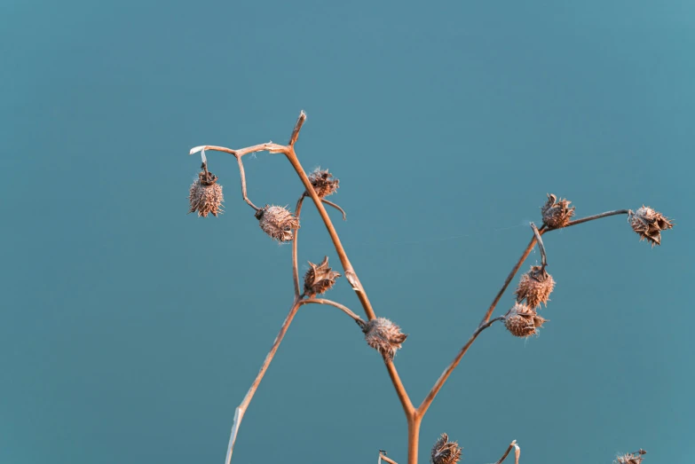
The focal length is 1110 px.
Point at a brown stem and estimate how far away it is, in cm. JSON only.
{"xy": [343, 261], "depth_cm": 40.1}
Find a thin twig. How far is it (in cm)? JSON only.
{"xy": [296, 248], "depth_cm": 40.8}
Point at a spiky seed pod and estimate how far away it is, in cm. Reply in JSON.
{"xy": [206, 195], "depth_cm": 38.0}
